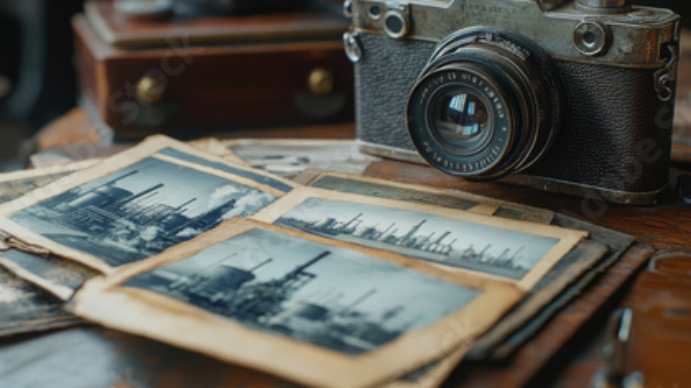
What depth does the camera see the brown wooden case at?
Answer:
64.2 cm
distance from camera to the vintage camera at pixel (515, 81)?
Answer:
50.2 cm
Could you work out the distance between the camera lens at pixel (484, 106) and point (583, 152)?
Answer:
4.4 cm
Report the point-to-point distance between the brown wooden case at pixel (211, 69) and the vintage camera at pixel (515, 81).
Answer:
18.9 cm
What is the true 3D distance from point (647, 272) to point (494, 41)?
Answer:
10.8 cm
Report the depth value at the camera lens at pixel (484, 106).
Answer:
51.7 cm
For this image, is point (583, 152) less than 31 cm away from the camera? Yes or no?
Answer:
No
Which has the larger distance to the camera, point (171, 115) or point (647, 272)?
Answer:
Point (171, 115)
